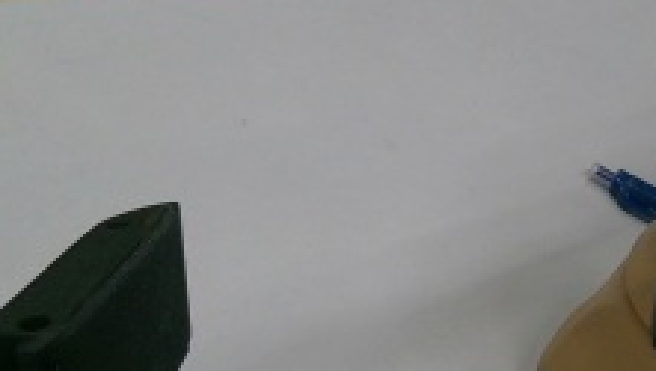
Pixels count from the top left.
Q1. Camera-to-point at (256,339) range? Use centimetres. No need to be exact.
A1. 21 centimeters, roughly.

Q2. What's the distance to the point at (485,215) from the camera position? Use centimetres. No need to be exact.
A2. About 26 centimeters from the camera.

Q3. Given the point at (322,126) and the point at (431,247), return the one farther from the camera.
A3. The point at (322,126) is deeper.

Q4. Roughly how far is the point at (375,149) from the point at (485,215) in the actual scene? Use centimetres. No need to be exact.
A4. 6 centimeters

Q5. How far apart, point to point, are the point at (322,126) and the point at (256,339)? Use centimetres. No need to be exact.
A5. Straight line: 11 centimeters.

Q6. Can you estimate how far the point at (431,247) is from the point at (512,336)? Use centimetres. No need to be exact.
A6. approx 5 centimeters

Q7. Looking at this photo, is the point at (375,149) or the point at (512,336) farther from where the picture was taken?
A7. Probably the point at (375,149).

